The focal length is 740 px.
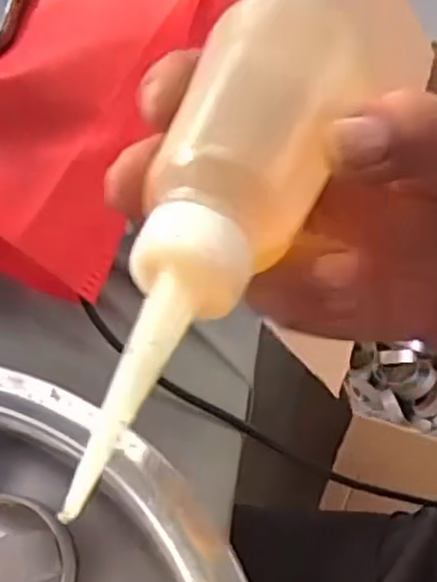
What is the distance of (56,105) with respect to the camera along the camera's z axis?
402 mm

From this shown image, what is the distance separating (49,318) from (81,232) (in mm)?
61

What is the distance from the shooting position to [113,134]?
1.324ft

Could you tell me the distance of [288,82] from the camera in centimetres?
22.8

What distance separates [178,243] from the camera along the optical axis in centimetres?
18.4

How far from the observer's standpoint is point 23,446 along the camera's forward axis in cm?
32.1

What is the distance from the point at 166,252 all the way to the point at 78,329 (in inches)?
9.94

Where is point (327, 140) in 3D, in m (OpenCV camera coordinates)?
(0.028, -0.038, 0.205)

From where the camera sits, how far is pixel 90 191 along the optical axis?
0.402 metres

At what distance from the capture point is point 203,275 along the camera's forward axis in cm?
18.6

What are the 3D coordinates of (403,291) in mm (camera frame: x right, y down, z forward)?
(65, 2, 266)

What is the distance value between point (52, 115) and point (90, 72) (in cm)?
3.0

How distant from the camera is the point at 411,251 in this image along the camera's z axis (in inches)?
10.04

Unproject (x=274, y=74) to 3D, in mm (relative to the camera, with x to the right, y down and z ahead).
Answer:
(16, -61, 227)

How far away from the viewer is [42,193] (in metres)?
0.400
